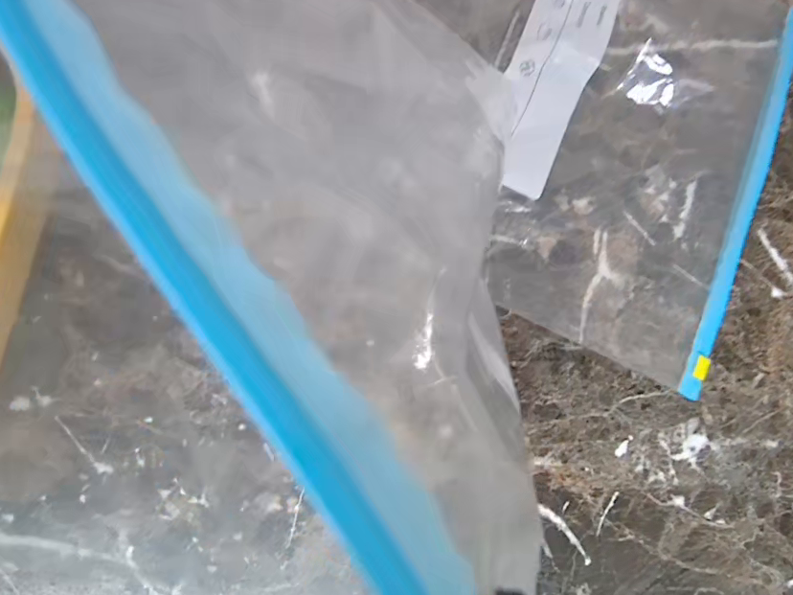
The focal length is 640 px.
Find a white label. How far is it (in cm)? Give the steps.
Position in the image: (561, 48)
Opposite edges: (508, 67), (579, 95)
Size in pixels = √((579 - 508)² + (95 - 67)²) = 76 px
True size ≈ 4.9 cm
Depth = focal length × true size / size in pixels = 640 × 4.9 / 76 = 41.3 cm
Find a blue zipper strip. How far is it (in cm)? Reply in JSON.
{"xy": [759, 156], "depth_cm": 44.0}
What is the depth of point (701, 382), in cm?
42.1
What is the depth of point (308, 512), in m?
0.377
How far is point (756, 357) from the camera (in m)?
0.430
